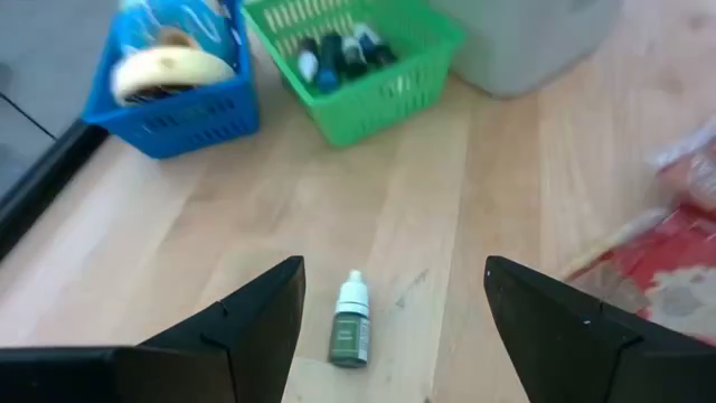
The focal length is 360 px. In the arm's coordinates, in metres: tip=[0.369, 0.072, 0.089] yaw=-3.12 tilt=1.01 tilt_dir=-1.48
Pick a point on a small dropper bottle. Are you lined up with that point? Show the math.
Small dropper bottle: pixel (349, 328)
Going straight down, the gripper lands at: (403, 354)
Error right in the image ≈ -0.025 m
Error up in the image ≈ 0.009 m
Image right, in the arm's axes = (cos(yaw), sin(yaw)) = (cos(-3.12), sin(-3.12)) = (-1.000, -0.022)
Image up, in the arm's axes = (-sin(yaw), cos(yaw)) = (0.022, -1.000)
Move = error right · image right + error up · image up = -0.025 · (-1.000, -0.022) + 0.009 · (0.022, -1.000) = (0.025, -0.008) m
New position = tip + move = (0.369, 0.072) + (0.025, -0.008) = (0.394, 0.064) m
Distance to move = √(0.025² + (-0.008)²) = 0.026 m
Lined up (within 0.02 m)? 0.026 ≥ 0.02, so no
